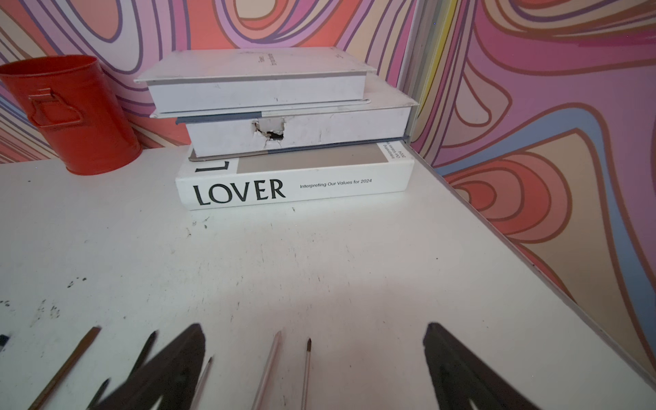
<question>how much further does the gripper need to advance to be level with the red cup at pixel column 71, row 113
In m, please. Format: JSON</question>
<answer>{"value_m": 0.225}</answer>
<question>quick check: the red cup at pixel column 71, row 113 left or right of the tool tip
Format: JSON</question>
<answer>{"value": "left"}</answer>
